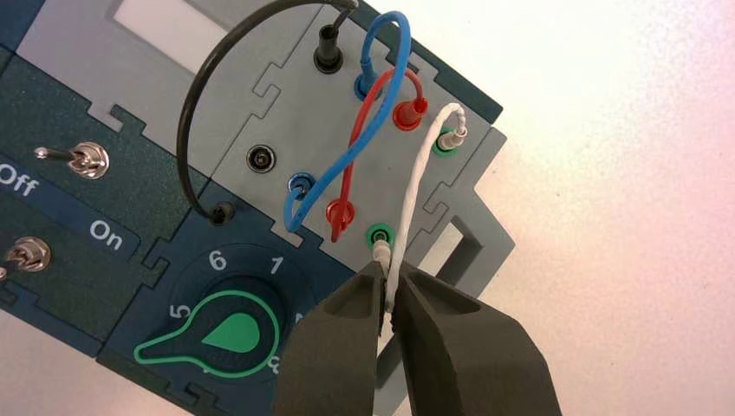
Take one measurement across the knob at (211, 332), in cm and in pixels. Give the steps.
Real size ≈ 3.8 cm
Edge pixels: (193, 309), (245, 375)
Size in the image = √((245 - 193)² + (375 - 309)²) = 84 px
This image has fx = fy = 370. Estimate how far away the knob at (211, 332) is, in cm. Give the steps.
Distance from the camera = focal length · real size / size in the image = 370 · 3.8 / 84 = 16.7 cm
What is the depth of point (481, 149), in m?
0.183
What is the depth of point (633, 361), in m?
0.300
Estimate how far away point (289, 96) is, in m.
0.173
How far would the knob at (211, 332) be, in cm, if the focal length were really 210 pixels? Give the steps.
Distance from the camera = focal length · real size / size in the image = 210 · 3.8 / 84 = 9.5 cm
